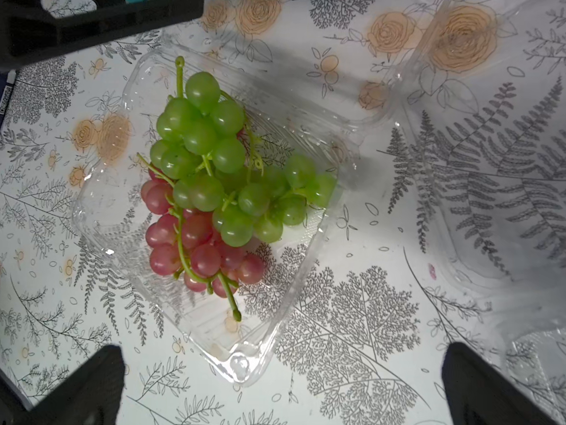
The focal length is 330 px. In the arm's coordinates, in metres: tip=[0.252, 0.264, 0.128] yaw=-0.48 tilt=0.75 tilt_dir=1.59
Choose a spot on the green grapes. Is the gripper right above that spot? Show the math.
Green grapes: at (220, 155)
Where the gripper would land: (359, 298)
Error right in the picture ≈ -0.059 m
Error up in the picture ≈ 0.074 m
Picture right, in the arm's axes = (cos(yaw), sin(yaw)) = (cos(-0.48), sin(-0.48)) = (0.887, -0.462)
Picture up, in the arm's axes = (-sin(yaw), cos(yaw)) = (0.462, 0.887)
Move = error right × picture right + error up × picture up = -0.059 × (0.887, -0.462) + 0.074 × (0.462, 0.887) = (-0.018, 0.093) m
Goal = tip + move = (0.252, 0.264) + (-0.018, 0.093) = (0.234, 0.357) m
Length of the move = √((-0.018)² + 0.093²) = 0.095 m
Lined up (within 0.02 m)? 0.095 ≥ 0.02, so no
